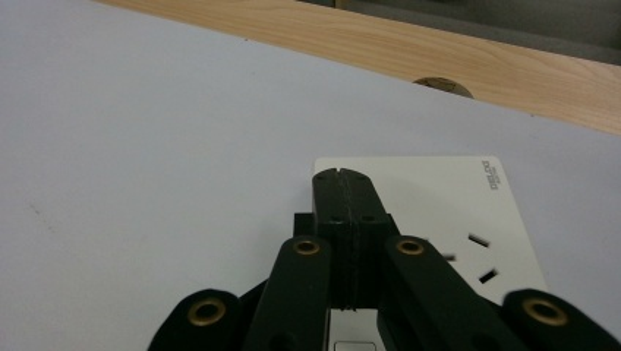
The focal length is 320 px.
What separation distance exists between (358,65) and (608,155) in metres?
0.166

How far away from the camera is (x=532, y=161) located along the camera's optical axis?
0.169 metres

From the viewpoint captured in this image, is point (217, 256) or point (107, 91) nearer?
point (217, 256)

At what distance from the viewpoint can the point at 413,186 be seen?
0.137 m

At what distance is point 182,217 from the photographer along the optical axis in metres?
0.162

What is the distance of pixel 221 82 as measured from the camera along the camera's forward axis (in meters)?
0.218

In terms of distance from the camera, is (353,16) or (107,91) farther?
(353,16)

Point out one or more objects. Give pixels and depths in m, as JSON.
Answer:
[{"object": "white power strip", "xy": [445, 212], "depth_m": 0.130}]

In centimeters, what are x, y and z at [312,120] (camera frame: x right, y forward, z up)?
(0.2, 19.4, 3.3)

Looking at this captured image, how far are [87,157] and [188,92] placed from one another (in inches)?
2.86

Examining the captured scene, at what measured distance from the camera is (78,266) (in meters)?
0.150

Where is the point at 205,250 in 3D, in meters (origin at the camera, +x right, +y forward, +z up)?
(-0.050, 0.151, -0.036)

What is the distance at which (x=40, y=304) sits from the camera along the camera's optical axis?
0.464ft

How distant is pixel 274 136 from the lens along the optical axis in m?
0.189

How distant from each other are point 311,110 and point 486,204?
112 millimetres

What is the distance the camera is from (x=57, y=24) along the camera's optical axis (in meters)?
0.273

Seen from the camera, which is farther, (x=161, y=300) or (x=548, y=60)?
(x=548, y=60)

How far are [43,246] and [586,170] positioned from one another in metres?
0.279
